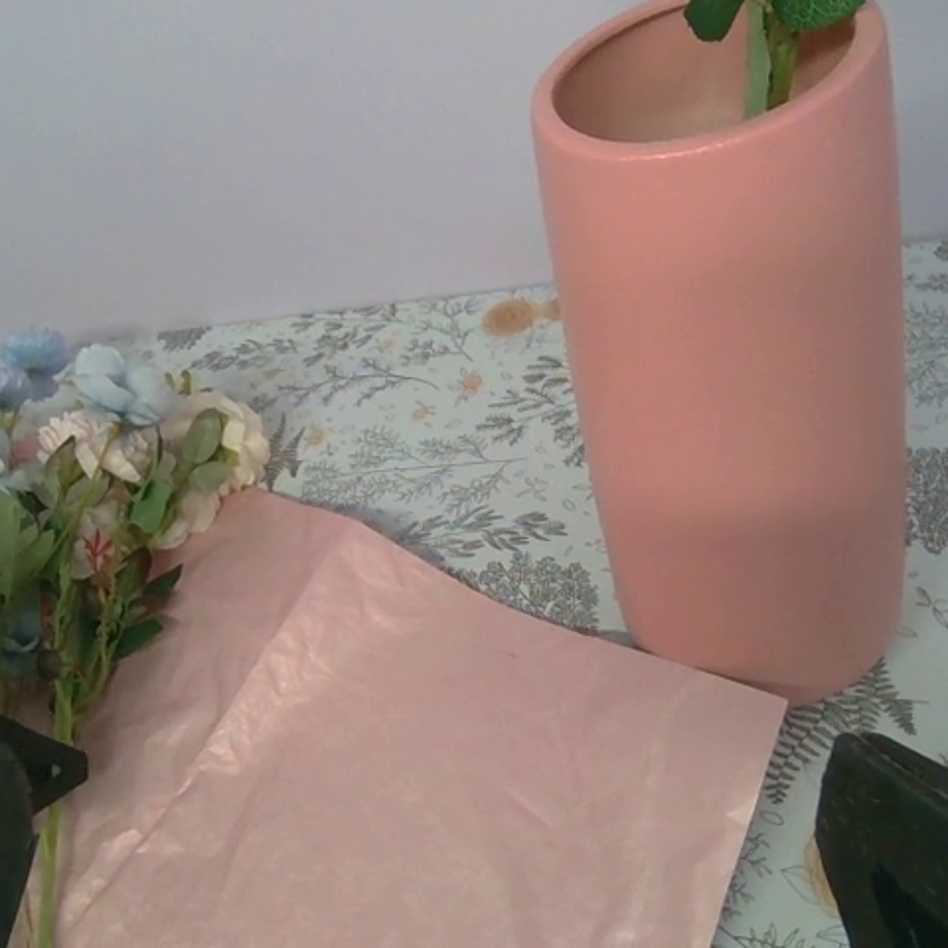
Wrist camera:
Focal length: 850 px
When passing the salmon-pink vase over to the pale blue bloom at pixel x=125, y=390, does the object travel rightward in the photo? No
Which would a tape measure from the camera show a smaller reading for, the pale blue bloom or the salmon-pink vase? The salmon-pink vase
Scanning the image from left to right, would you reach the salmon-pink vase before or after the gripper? After
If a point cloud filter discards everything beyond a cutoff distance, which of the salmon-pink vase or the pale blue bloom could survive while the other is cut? The salmon-pink vase
